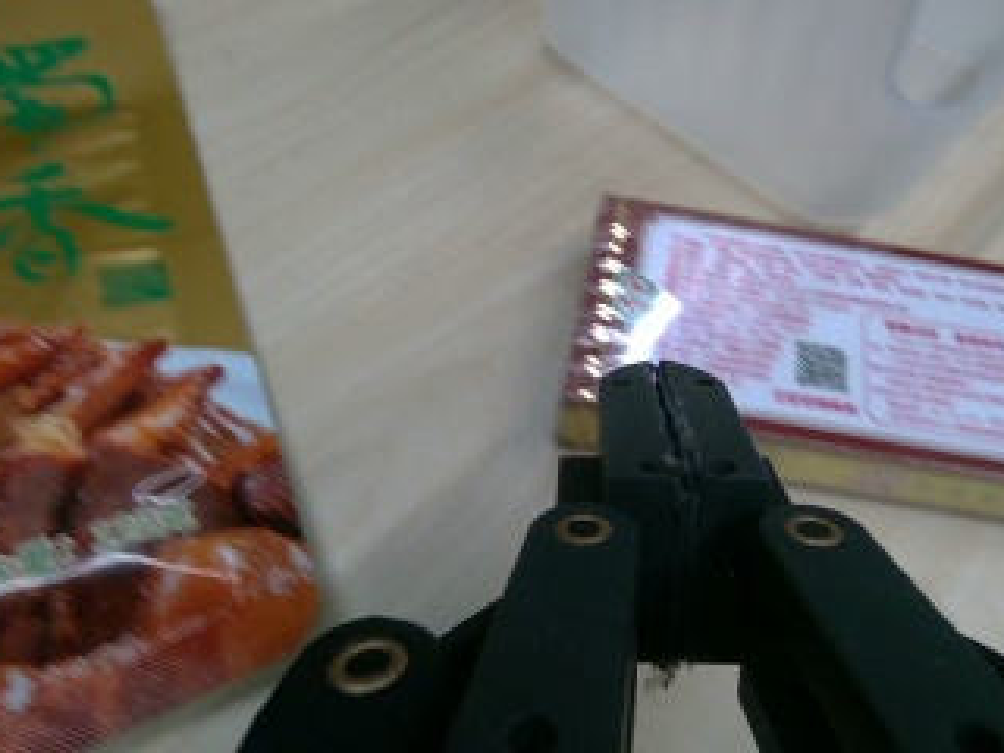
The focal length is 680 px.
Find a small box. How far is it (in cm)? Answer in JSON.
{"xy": [908, 362], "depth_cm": 14.8}
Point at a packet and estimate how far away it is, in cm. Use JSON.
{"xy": [123, 572], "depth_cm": 13.0}
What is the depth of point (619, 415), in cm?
9.2
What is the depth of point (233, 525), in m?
0.139
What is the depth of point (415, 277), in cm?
17.9
